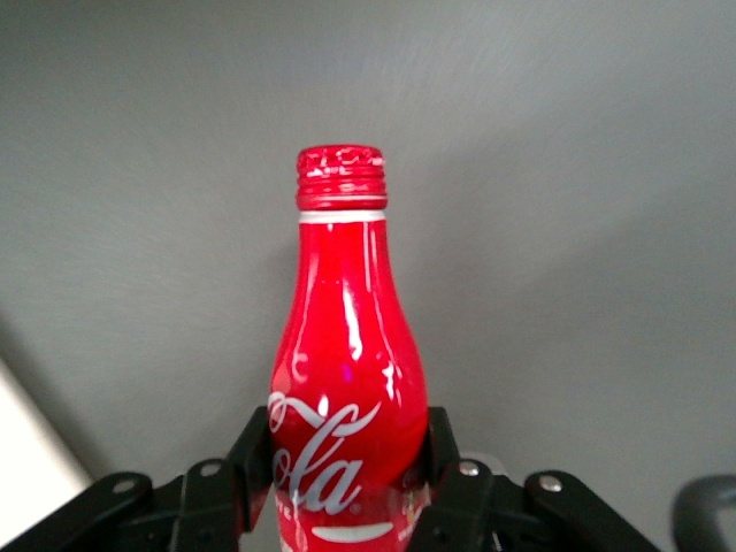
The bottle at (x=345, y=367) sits 12.5 cm from the camera.
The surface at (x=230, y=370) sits 23.8 cm from the camera.
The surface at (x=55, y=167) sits 22.1 cm from the camera.
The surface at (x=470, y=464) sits 10.7 cm from the camera.
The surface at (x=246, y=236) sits 23.0 cm from the camera.
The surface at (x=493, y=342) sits 24.5 cm from the camera.
